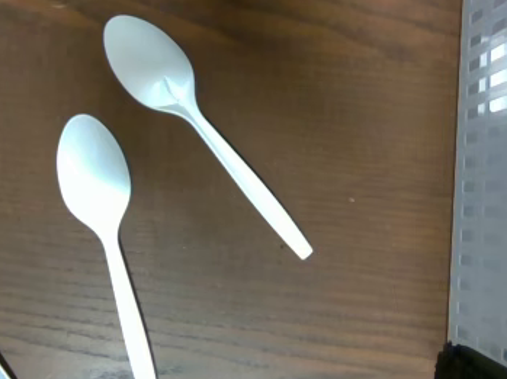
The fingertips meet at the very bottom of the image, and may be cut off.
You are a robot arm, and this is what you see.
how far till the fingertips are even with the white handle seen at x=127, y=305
136mm.
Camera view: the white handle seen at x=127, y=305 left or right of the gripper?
Left.
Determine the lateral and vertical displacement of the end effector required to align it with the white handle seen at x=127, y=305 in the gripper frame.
45mm to the left; 90mm down.
